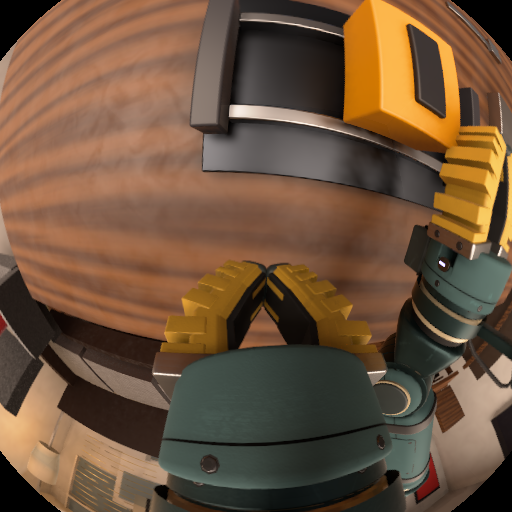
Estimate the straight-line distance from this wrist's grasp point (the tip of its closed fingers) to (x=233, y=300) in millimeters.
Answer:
36

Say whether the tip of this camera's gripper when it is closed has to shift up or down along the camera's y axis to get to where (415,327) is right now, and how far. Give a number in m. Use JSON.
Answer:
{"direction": "down", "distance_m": 0.027}

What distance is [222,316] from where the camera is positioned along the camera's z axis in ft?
0.244

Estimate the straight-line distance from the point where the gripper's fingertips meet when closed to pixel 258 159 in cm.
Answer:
9.4

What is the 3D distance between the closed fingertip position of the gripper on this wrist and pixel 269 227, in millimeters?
73

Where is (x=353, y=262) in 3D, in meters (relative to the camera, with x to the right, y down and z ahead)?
(0.104, 0.007, 0.189)

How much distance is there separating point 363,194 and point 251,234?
0.112 metres

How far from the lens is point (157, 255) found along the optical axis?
183mm

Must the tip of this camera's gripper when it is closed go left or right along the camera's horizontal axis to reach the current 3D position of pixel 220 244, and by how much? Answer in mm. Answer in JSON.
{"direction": "left", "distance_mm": 38}

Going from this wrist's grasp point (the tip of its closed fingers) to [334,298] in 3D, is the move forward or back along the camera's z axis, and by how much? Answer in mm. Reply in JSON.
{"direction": "back", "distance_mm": 30}

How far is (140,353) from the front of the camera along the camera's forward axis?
112.4 cm

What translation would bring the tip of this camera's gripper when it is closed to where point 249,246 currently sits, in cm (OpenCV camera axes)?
(-1.1, -3.1, 6.3)

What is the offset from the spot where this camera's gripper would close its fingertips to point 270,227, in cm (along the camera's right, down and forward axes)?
(0.7, -4.7, 5.5)

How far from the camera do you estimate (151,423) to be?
46.60 inches

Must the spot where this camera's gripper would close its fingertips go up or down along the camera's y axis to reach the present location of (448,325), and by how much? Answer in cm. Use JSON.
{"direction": "down", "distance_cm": 2.0}

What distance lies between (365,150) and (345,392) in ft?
0.536

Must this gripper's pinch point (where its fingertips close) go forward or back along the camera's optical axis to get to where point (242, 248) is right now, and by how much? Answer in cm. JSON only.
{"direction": "forward", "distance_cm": 6.4}

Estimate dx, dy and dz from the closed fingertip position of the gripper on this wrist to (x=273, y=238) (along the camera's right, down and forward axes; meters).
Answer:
(0.011, -0.038, 0.060)

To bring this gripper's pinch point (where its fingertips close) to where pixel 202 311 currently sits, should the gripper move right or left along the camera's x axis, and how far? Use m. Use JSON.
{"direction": "left", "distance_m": 0.027}

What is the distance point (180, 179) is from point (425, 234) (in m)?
0.205
